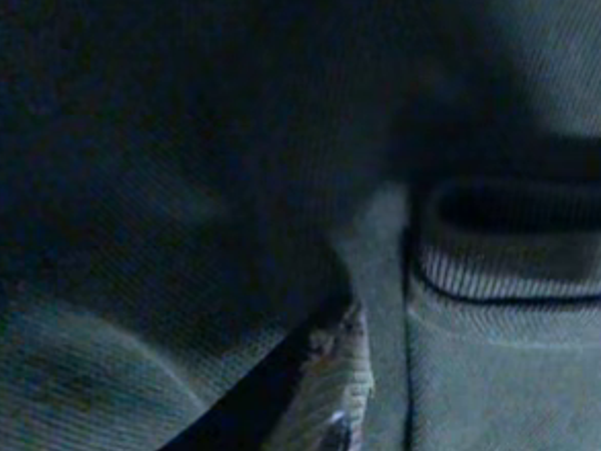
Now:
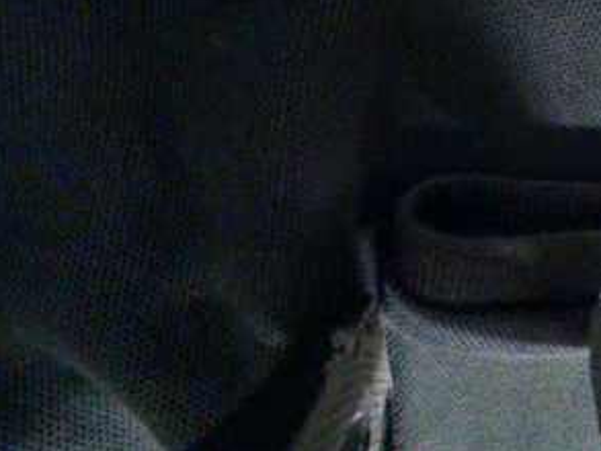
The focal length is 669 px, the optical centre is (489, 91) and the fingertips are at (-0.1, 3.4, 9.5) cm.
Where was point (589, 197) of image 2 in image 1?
[597, 201]
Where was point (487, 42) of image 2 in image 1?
[506, 59]
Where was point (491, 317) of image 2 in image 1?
[507, 308]
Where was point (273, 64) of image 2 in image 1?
[315, 79]
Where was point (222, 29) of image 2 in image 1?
[273, 47]
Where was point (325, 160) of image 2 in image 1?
[358, 163]
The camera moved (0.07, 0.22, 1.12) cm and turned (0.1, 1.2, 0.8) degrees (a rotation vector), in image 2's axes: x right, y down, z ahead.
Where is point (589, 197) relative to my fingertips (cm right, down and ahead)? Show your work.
In image 1: (597, 201)
Lens distortion: small
Corrected for the turn = (597, 201) rotated by (-0.1, -1.2, -0.8) degrees = (584, 200)
Disparity in x = 584 − 589 = -5 px, too small to triangulate
Estimated depth ≈ 10.1 cm
Right of the camera = (x − centre x) × depth / focal length = (589 − 489) × 10.1 / 669 = 1.5 cm
Down from the camera = (y − centre y) × depth / focal length = (197 − 91) × 10.1 / 669 = 1.6 cm
From the fingertips = (right, down, depth) − fingertips = (1.5, 1.6, 10.1) − (-0.1, 3.4, 9.5) = (1.6, -1.8, 0.6) cm
Between the fingers? maybe
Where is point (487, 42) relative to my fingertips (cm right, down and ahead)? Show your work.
In image 1: (506, 59)
Lens distortion: small
Corrected for the turn = (506, 59) rotated by (-0.1, -1.2, -0.8) degrees = (492, 60)
Disparity in y = 60 − 42 = 18 px
Pixels from centre = 60 − 91 = -31 px
Depth = (focal length × move down − pixels from centre × move ahead) / disparity = (669 × 0.22 − (-31) × 1.12) / 18 = (147.18 − (-34.72)) / 18 = 181.9 / 18 = 10.1 cm
Right of the camera = (x − centre x) × depth / focal length = (487 − 489) × 10.1 / 669 = 0.0 cm
Down from the camera = (y − centre y) × depth / focal length = (42 − 91) × 10.1 / 669 = -0.7 cm
From the fingertips = (right, down, depth) − fingertips = (0.0, -0.7, 10.1) − (-0.1, 3.4, 9.5) = (0.1, -4.1, 0.6) cm
Between the fingers? no
